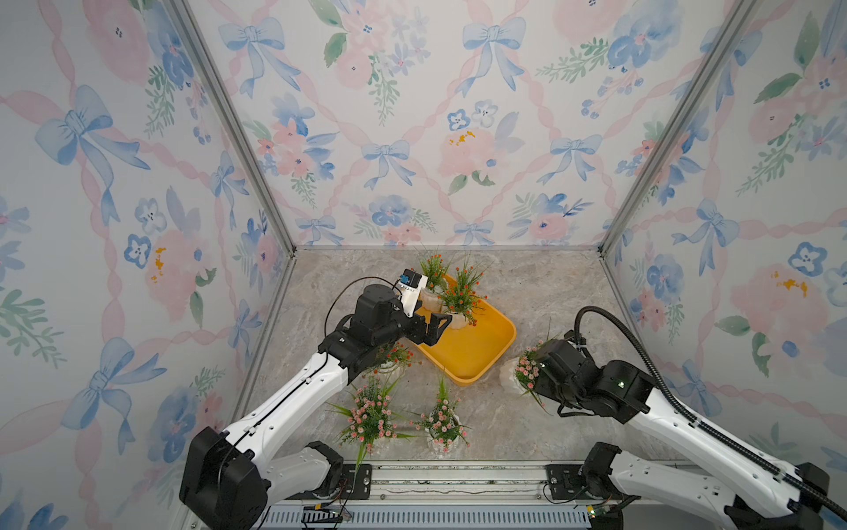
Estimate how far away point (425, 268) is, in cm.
97.5
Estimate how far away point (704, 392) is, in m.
0.815
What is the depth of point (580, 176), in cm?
104.0
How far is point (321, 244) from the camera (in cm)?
125.2
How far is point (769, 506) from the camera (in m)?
0.407
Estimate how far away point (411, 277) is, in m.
0.657
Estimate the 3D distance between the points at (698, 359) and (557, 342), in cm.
54.4
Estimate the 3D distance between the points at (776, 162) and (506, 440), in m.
0.815
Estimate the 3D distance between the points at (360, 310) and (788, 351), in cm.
80.4
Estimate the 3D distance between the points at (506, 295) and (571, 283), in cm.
23.8
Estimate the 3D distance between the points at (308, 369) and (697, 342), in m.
0.927
